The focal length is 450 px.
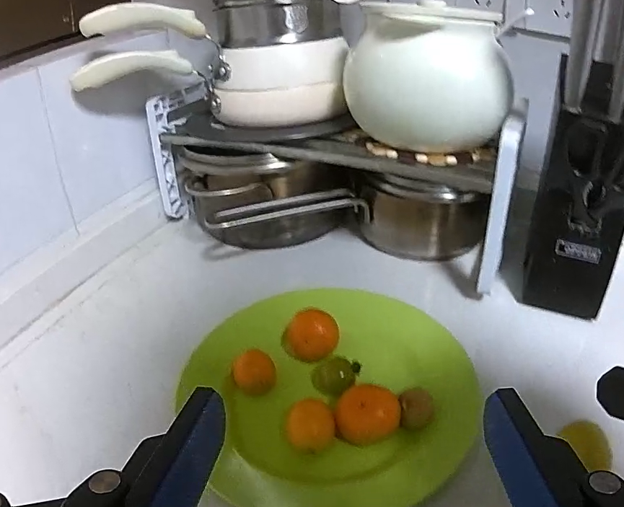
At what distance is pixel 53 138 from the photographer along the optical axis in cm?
40.4

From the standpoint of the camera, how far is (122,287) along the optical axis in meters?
0.458

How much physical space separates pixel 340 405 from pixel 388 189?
233 mm

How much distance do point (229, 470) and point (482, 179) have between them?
290 millimetres

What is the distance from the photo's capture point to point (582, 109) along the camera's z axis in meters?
0.275

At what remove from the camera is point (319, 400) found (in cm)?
28.3

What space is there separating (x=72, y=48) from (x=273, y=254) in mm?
335

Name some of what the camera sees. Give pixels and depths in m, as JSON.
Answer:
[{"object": "white pot", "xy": [426, 78], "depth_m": 0.321}, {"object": "small green fruit", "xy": [335, 376], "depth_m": 0.306}, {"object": "black knife block", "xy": [591, 201], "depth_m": 0.320}, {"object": "green plate", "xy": [244, 482], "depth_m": 0.248}, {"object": "pot rack", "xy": [331, 151], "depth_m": 0.399}]

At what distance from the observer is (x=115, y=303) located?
433mm

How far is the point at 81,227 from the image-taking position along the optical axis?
18.26 inches

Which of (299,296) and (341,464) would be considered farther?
(299,296)

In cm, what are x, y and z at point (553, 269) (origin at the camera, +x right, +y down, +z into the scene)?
(22.0, 1.2, 36.3)

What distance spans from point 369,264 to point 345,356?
0.142 meters

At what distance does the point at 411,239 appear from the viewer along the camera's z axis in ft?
1.480

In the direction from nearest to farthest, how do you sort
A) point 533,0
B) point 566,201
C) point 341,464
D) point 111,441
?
point 341,464 < point 111,441 < point 566,201 < point 533,0

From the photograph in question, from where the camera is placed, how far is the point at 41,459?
272mm

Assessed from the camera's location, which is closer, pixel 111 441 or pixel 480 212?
pixel 111 441

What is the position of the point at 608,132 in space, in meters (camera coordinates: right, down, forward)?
(0.215, -0.094, 0.265)
